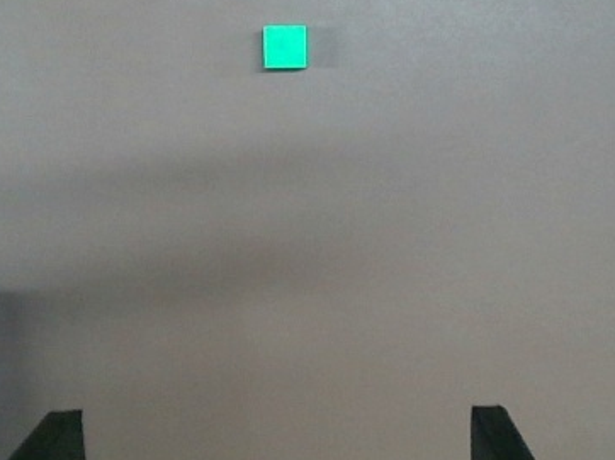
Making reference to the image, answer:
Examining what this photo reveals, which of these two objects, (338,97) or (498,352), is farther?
(498,352)

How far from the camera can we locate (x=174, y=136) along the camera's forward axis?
0.594 metres

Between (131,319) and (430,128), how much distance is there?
336 mm

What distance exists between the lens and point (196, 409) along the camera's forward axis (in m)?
0.665

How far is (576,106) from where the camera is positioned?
568mm

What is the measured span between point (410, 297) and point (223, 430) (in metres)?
0.229

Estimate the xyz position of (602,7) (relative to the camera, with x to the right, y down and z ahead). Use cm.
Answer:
(25.4, -19.1, 54.5)

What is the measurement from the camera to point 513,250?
1.988 feet

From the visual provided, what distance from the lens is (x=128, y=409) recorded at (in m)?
0.669

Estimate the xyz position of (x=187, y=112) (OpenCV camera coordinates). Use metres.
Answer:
(-0.108, -0.106, 0.588)

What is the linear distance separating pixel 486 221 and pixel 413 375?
0.167 m

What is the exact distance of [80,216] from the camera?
61.9 cm

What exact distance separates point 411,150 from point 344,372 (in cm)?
22.5

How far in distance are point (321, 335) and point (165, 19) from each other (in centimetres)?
32.5

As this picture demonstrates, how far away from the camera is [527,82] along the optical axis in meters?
0.565

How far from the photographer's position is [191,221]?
615mm

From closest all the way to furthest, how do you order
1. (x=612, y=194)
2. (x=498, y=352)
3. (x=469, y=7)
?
(x=469, y=7) < (x=612, y=194) < (x=498, y=352)

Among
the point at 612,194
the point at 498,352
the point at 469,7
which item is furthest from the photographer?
the point at 498,352

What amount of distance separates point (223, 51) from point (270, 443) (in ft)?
1.261

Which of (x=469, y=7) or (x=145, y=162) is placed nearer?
(x=469, y=7)

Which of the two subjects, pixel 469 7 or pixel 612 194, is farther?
pixel 612 194

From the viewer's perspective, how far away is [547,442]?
0.655m

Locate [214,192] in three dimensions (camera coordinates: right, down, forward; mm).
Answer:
(-85, -35, 606)
